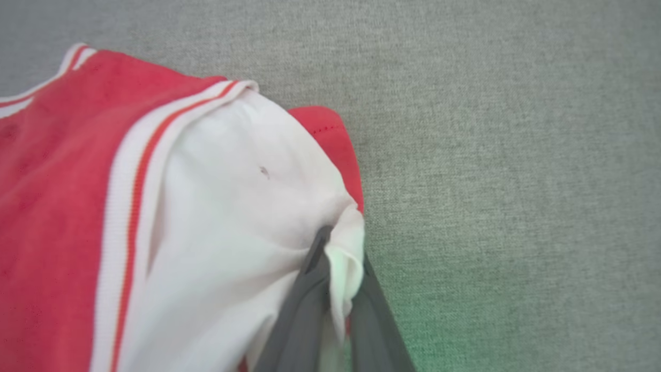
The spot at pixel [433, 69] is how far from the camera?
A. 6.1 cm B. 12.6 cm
B
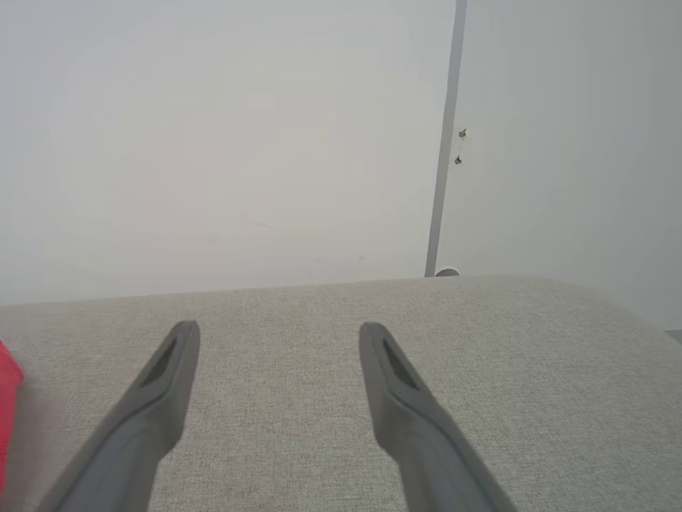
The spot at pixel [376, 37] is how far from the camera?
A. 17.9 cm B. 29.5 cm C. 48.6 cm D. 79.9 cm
C
